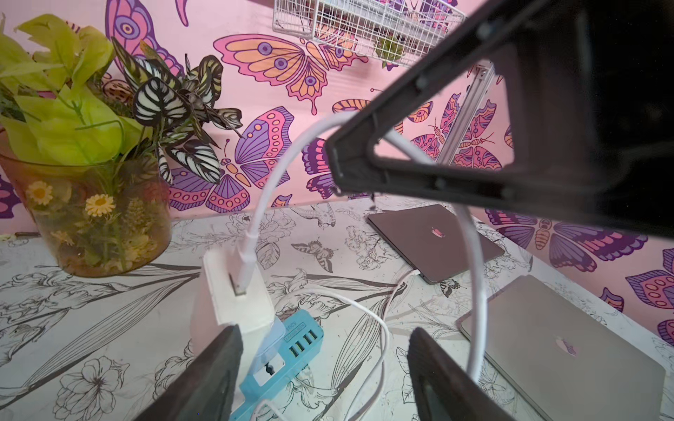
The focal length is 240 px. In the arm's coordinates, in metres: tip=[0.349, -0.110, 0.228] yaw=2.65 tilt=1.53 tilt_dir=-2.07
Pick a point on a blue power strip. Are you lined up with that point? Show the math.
Blue power strip: pixel (291, 349)
Going straight down, the gripper lands: below the picture
Offset right in the picture ≈ -0.004 m
Offset up in the picture ≈ 0.111 m
Picture right, in the arm's axes = (cos(yaw), sin(yaw)) = (cos(2.65), sin(2.65)) = (-0.882, 0.472)
Picture up, in the arm's axes = (-sin(yaw), cos(yaw)) = (-0.472, -0.882)
Move = offset right * picture right + offset up * picture up = -0.004 * (-0.882, 0.472) + 0.111 * (-0.472, -0.882) = (-0.049, -0.100) m
New position = tip + move = (0.349, -0.110) + (-0.049, -0.100) = (0.300, -0.210) m
Length of the move = sqrt((-0.049)^2 + (-0.100)^2) = 0.111 m
Lined up (within 0.02 m)? 0.111 >= 0.02, so no
